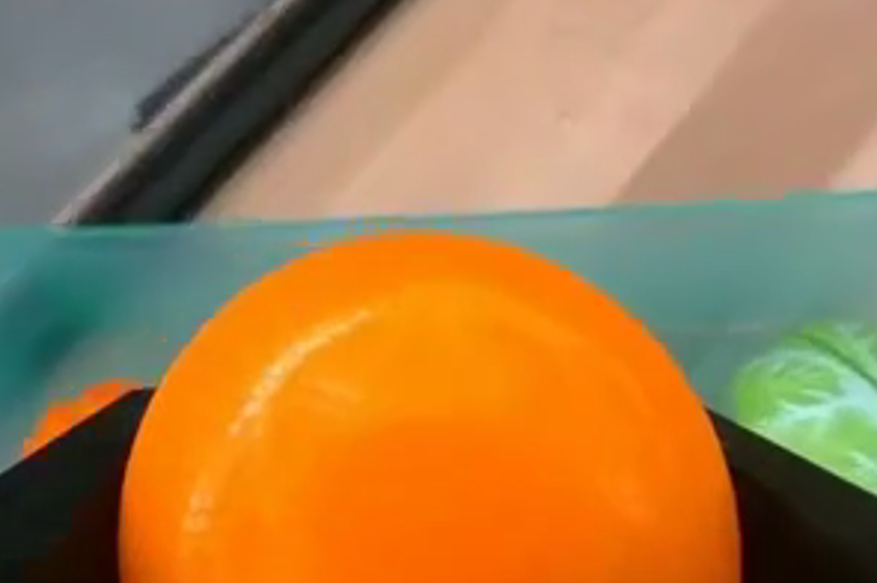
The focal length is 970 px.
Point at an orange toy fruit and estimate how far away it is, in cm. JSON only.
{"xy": [432, 524], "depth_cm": 6.5}
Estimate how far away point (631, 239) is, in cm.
23.0
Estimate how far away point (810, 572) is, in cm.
7.2
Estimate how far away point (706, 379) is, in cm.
26.5
